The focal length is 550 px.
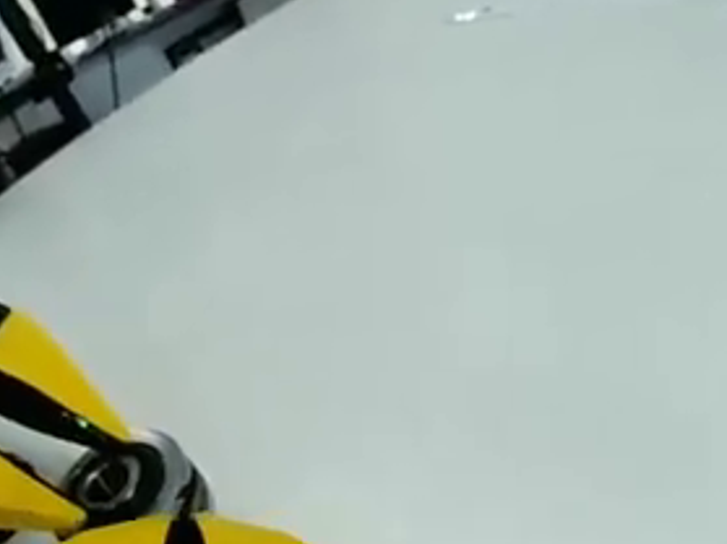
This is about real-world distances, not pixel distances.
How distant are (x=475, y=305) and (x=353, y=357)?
4.2 centimetres

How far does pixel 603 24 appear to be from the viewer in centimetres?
33.7

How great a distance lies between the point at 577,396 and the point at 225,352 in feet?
0.396

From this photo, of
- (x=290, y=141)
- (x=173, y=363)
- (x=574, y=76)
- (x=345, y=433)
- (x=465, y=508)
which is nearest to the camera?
(x=465, y=508)

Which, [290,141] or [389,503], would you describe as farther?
[290,141]

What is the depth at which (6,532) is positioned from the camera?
13.8cm

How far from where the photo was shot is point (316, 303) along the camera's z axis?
20.0 centimetres

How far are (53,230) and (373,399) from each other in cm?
31.7

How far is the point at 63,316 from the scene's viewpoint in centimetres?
25.0

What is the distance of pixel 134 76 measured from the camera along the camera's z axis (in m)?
1.830

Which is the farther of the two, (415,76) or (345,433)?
(415,76)

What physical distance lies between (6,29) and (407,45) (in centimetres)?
50.3

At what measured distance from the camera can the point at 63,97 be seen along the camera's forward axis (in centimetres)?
70.8

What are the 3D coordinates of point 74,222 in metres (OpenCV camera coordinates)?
(-0.207, -0.036, 0.358)

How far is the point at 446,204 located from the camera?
22.6 centimetres

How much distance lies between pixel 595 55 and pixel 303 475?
0.288 metres

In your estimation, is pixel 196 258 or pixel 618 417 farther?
pixel 196 258

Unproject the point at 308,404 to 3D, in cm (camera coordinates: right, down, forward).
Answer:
(-1.5, 4.0, 16.1)

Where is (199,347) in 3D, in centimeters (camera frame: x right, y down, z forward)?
(-6.1, 2.9, 19.9)

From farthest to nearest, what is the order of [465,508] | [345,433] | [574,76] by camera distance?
1. [574,76]
2. [345,433]
3. [465,508]

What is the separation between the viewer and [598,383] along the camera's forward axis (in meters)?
0.137

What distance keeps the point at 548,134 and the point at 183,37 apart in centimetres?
200.5

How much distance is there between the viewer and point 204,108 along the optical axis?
48.4 centimetres
